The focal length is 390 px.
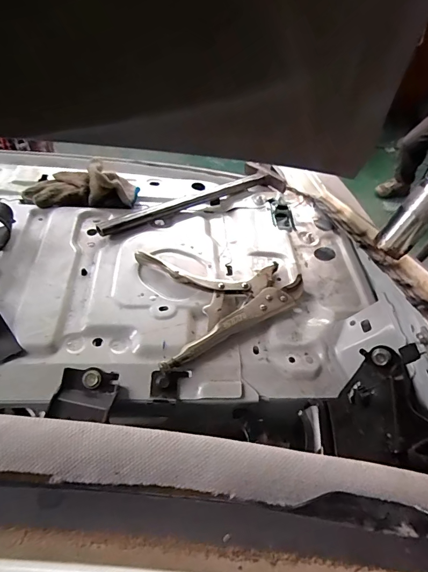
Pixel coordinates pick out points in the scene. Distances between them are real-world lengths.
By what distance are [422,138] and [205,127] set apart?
7.423 ft

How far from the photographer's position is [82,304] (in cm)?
48.1

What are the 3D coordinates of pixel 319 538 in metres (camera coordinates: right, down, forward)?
(0.035, 0.083, 0.124)

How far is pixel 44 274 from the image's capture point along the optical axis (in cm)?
50.7

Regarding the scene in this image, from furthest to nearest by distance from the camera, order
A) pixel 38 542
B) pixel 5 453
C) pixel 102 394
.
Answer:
pixel 102 394, pixel 5 453, pixel 38 542

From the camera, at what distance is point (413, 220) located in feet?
0.807

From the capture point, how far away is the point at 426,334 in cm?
33.4

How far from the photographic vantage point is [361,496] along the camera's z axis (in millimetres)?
141

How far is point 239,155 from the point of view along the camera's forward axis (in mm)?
507

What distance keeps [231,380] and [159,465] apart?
0.297 meters

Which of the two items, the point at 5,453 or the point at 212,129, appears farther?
the point at 212,129

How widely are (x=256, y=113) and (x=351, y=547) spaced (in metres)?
0.459

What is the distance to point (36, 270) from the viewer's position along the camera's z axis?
0.513 meters

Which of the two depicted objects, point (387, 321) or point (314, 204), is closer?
point (387, 321)

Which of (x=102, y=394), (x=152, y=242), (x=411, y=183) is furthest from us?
(x=411, y=183)

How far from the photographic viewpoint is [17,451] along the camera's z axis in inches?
5.51

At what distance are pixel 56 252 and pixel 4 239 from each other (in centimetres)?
7.4

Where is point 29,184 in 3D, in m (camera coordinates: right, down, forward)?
(-0.299, -0.164, 0.641)

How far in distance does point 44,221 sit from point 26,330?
0.203m

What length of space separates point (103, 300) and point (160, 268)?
0.083m

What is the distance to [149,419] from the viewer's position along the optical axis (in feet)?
1.482

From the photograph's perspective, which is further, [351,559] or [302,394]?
[302,394]

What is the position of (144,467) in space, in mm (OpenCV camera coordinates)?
(-26, 68, 142)
